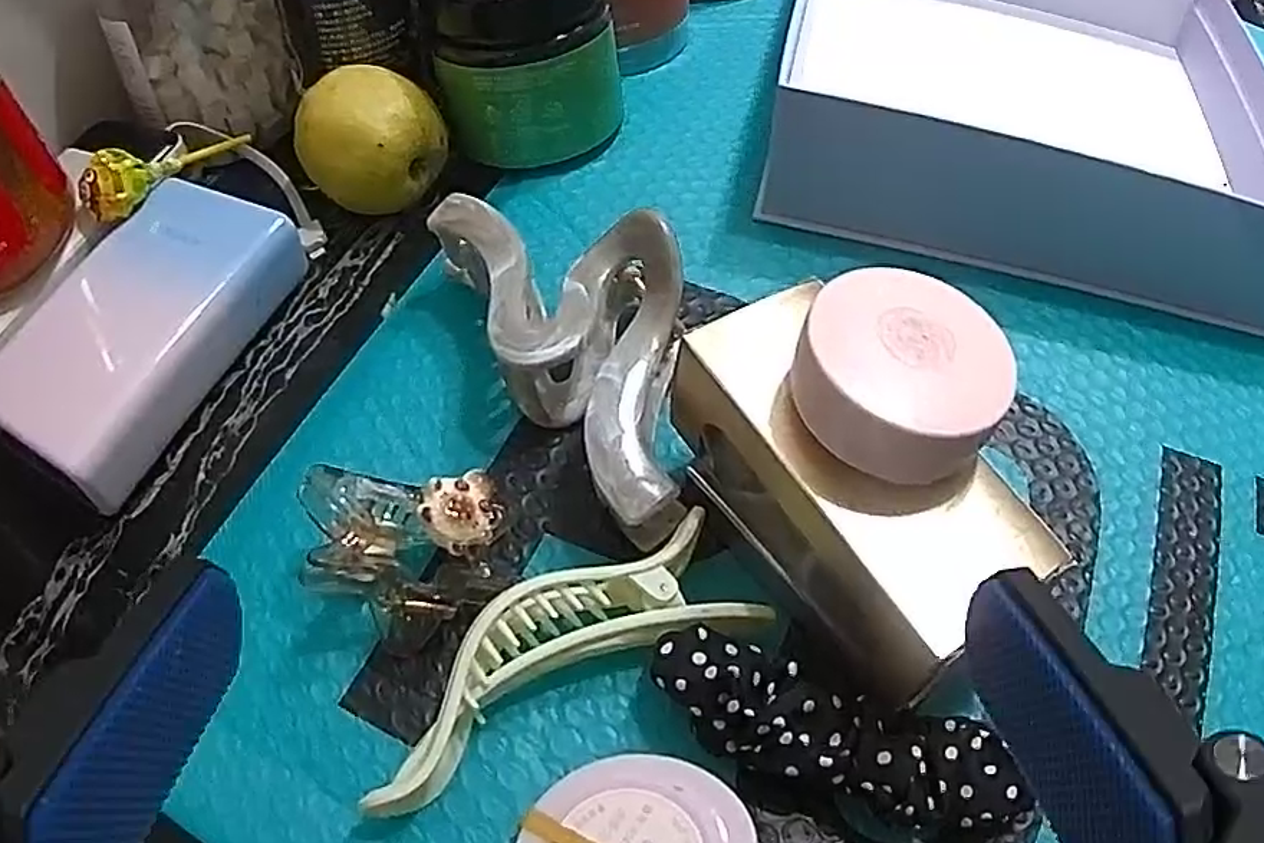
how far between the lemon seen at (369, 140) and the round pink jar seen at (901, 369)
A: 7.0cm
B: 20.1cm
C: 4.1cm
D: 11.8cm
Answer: B
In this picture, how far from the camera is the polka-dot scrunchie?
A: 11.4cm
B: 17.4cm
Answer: B
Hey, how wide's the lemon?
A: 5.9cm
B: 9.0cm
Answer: A
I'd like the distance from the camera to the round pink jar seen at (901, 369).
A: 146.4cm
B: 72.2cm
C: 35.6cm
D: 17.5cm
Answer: D
